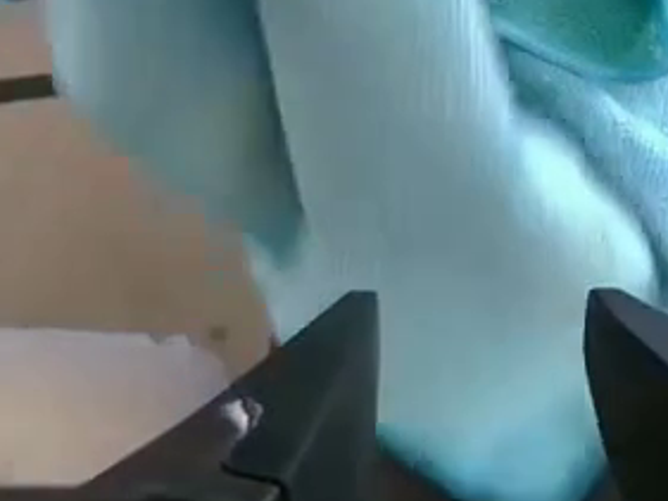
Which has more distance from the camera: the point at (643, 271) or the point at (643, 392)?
the point at (643, 271)

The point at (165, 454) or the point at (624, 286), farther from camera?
the point at (624, 286)

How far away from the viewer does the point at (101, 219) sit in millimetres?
around 1390mm

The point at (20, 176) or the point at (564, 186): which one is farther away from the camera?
the point at (20, 176)

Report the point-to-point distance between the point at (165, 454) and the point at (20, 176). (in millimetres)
around 1533mm

